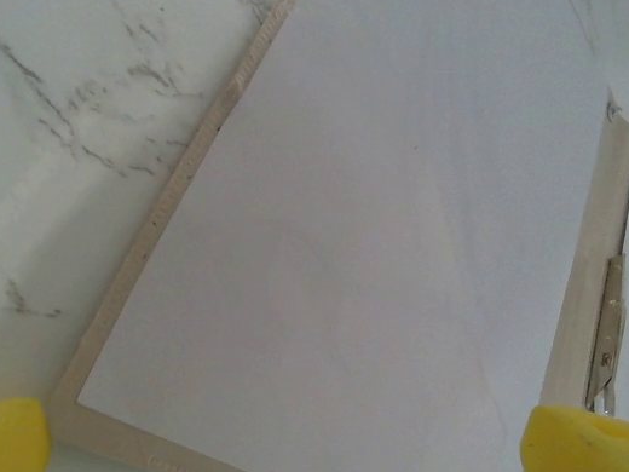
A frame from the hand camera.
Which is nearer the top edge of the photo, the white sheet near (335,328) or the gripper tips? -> The white sheet near (335,328)
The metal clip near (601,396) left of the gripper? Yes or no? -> No
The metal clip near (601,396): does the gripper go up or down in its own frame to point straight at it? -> down
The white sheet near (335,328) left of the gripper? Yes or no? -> No
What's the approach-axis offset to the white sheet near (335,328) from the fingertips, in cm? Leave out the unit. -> 5.4
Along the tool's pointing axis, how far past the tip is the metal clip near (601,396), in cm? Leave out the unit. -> 15.2
